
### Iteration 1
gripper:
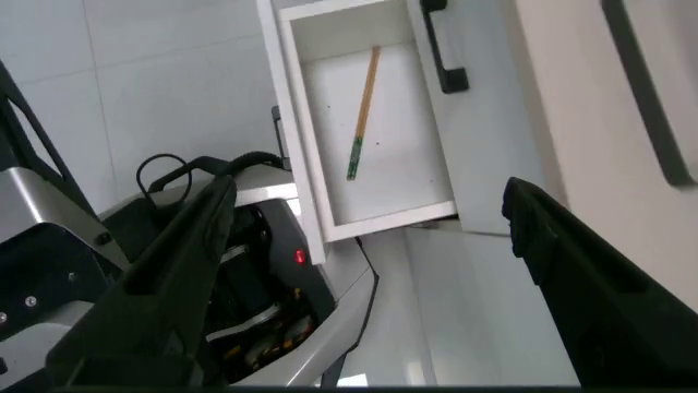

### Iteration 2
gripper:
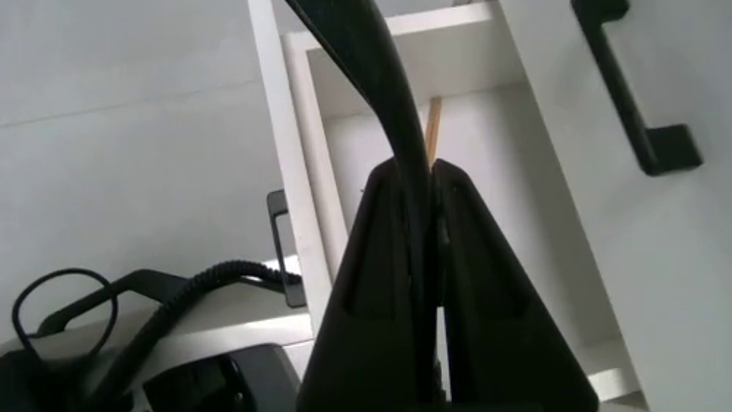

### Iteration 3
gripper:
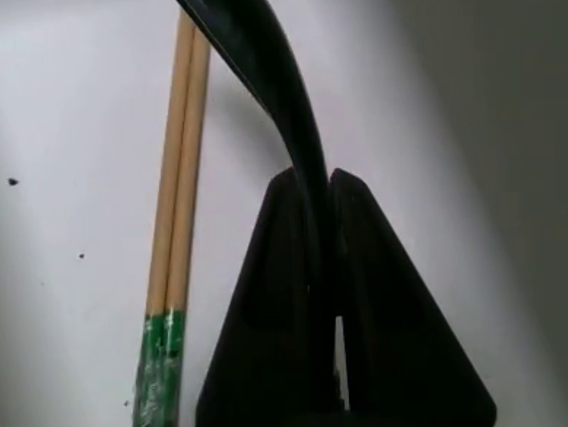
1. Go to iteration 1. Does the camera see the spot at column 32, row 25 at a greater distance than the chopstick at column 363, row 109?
Yes
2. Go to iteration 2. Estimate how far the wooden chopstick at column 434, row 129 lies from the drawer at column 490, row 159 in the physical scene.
2.6 in
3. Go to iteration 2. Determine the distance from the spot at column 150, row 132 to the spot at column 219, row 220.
8.4 in
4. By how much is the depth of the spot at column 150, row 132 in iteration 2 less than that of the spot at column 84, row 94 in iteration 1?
5.5 in
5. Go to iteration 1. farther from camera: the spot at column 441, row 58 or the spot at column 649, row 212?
The spot at column 441, row 58
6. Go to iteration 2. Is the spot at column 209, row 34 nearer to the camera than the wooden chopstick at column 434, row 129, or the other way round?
The wooden chopstick at column 434, row 129
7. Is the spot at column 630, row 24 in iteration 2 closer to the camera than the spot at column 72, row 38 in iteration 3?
No
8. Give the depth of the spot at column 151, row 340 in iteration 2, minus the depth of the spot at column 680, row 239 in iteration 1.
14.9 in
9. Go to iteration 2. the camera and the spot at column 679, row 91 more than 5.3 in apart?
Yes
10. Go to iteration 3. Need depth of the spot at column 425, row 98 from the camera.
7.2 in
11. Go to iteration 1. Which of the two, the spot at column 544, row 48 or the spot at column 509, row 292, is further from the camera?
The spot at column 509, row 292
